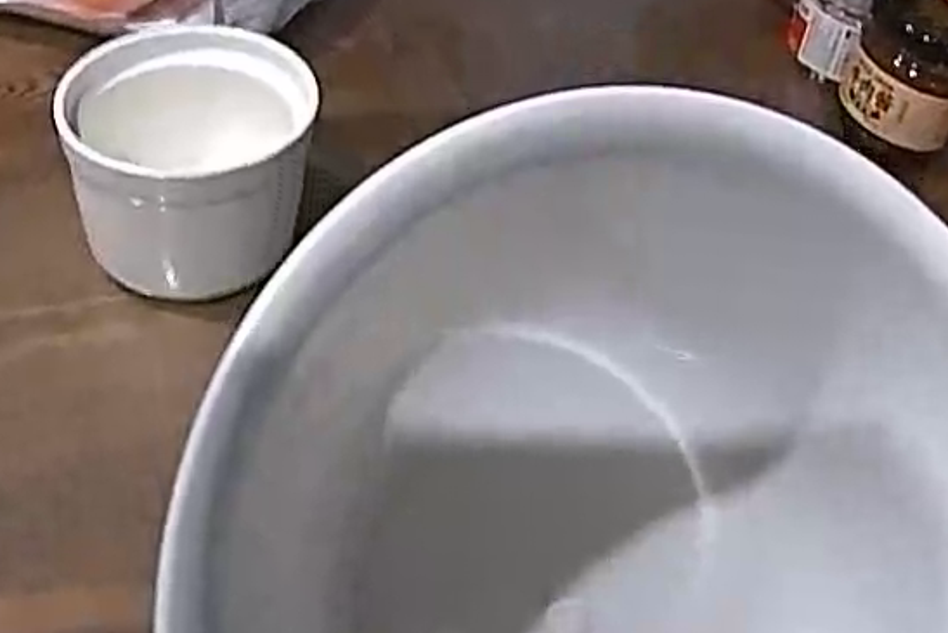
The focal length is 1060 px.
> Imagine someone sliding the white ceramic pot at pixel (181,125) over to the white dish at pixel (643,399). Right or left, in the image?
right
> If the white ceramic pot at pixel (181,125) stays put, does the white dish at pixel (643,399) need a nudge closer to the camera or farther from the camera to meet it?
farther
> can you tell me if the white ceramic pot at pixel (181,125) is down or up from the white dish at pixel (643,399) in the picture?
up
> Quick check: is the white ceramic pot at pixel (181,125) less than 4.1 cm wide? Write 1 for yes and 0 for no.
0
